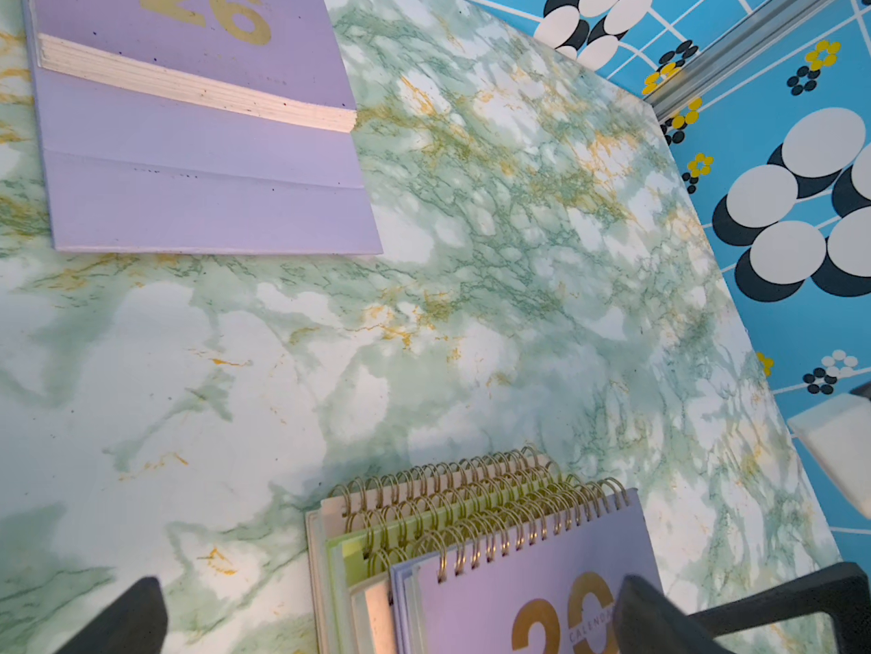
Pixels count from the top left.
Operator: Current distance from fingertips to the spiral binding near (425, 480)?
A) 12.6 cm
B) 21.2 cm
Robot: A
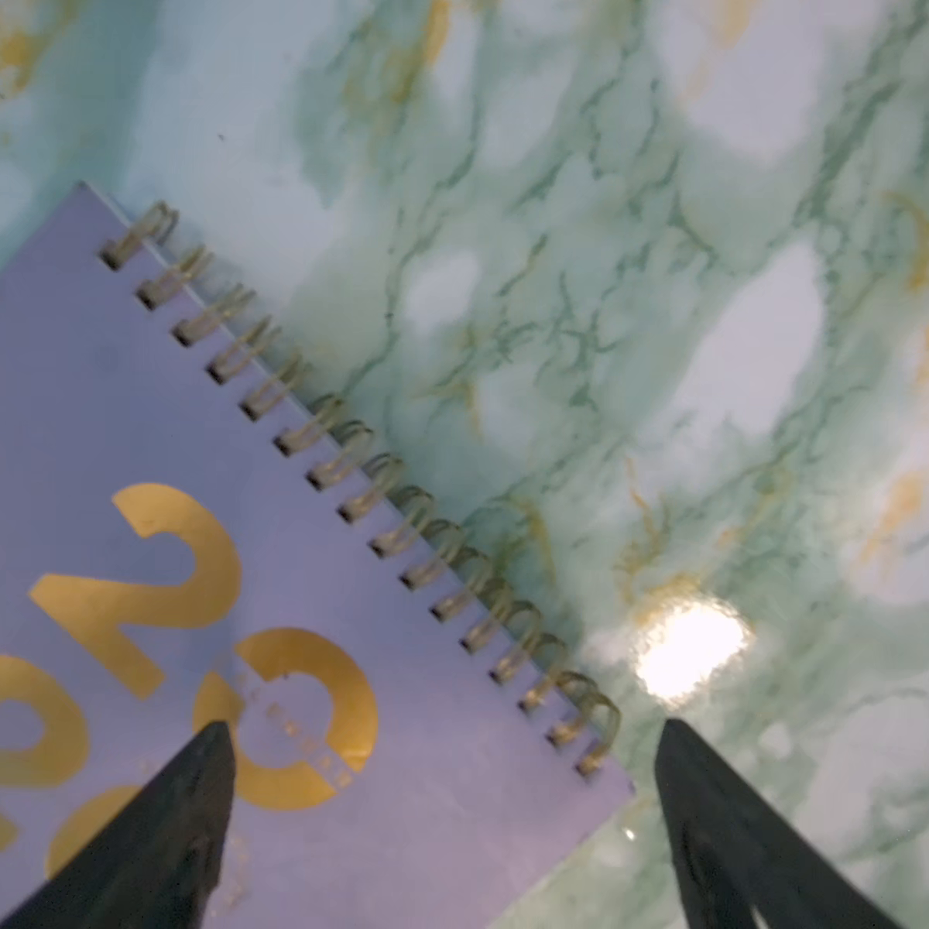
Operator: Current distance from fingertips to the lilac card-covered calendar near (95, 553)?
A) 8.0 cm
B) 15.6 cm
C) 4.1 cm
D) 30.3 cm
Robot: A
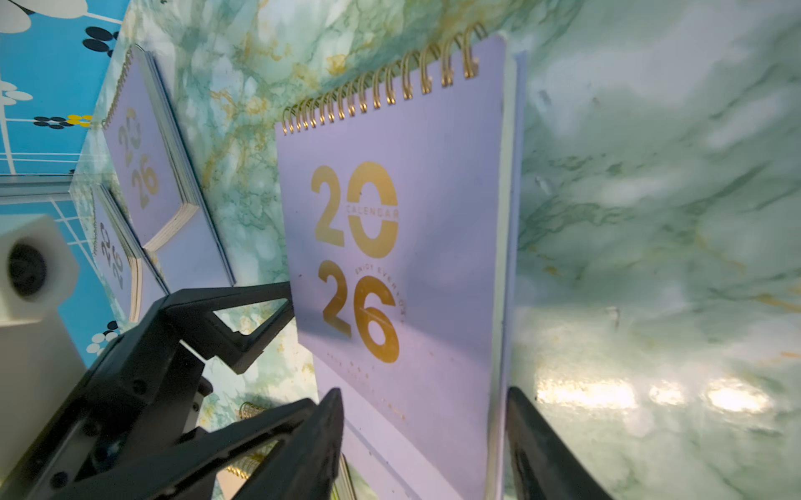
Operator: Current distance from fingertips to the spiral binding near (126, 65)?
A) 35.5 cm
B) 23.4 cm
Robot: A
